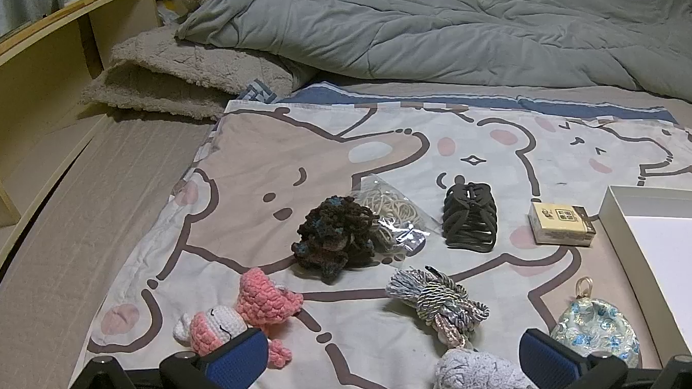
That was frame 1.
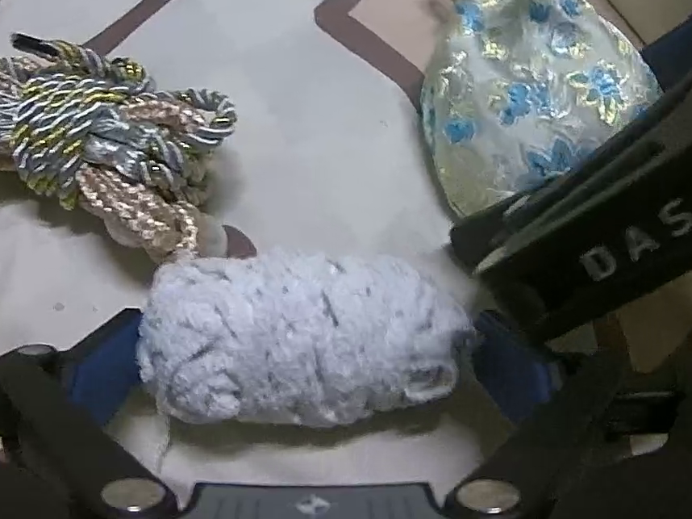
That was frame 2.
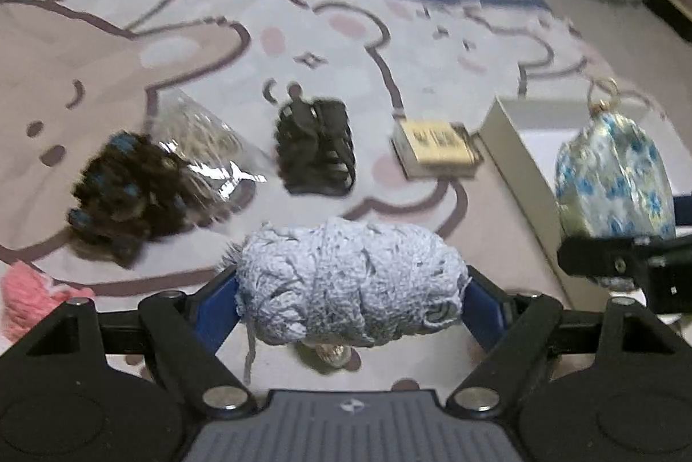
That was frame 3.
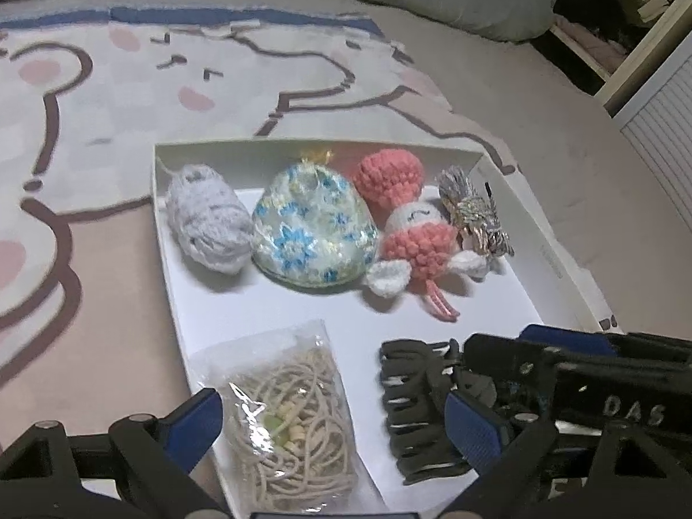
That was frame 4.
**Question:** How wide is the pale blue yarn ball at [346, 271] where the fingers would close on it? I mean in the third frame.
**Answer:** To grasp the pale blue yarn ball at [346, 271], the gripper must open about 3.9 cm.

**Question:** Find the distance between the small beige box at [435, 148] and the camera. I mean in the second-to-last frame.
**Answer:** The camera depth at the small beige box at [435, 148] is 37.4 cm.

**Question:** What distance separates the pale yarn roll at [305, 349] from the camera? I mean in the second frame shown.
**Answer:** Relative to the camera, the pale yarn roll at [305, 349] sits at a depth of 12.3 cm.

